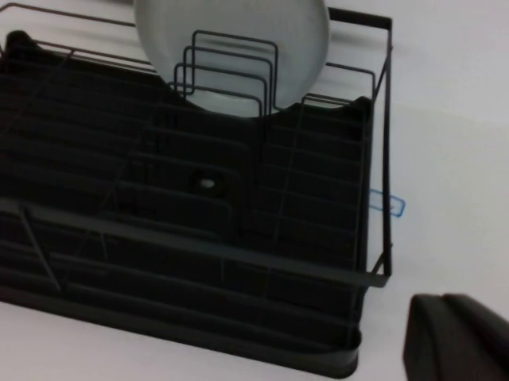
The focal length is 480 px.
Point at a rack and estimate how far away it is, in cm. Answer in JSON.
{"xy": [219, 206], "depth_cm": 41.4}
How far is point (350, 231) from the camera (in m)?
0.403
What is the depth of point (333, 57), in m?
0.524
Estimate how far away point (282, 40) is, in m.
0.468
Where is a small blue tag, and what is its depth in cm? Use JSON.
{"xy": [398, 204], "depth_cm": 45.7}
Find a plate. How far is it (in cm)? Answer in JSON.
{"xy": [294, 24], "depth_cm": 45.9}
